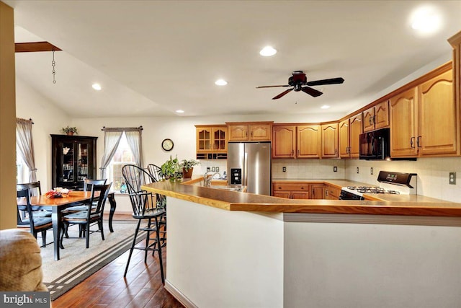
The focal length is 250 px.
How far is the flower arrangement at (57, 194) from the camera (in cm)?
395.5
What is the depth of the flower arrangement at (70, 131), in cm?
618.4
